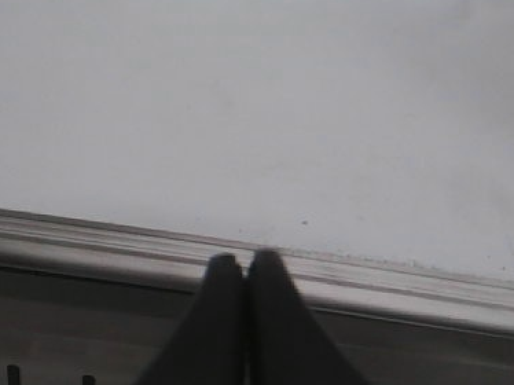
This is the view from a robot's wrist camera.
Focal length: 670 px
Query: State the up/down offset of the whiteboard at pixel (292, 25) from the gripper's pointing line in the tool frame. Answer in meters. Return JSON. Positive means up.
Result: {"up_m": 0.007}
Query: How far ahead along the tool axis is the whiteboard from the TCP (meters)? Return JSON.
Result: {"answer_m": 0.188}
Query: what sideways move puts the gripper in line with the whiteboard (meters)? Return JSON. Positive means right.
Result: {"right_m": 0.023}
